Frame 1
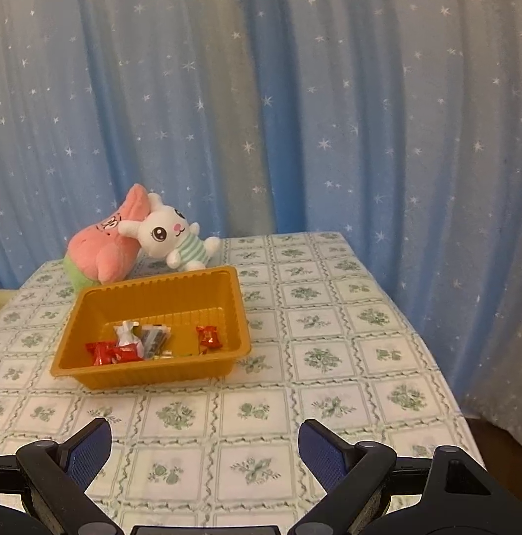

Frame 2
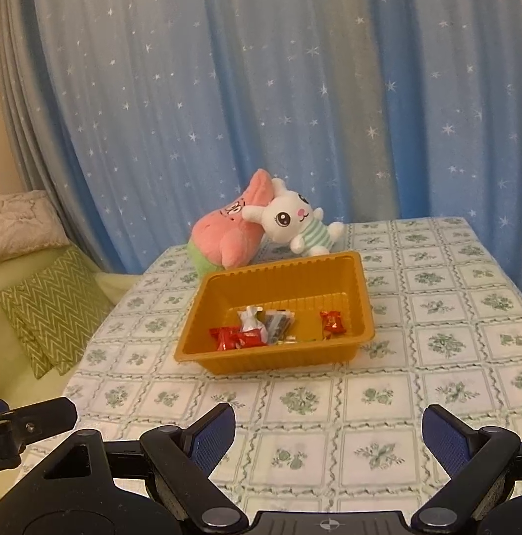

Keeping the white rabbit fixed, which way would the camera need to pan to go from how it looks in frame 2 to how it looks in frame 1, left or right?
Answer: Right.
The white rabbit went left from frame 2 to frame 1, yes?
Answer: Yes.
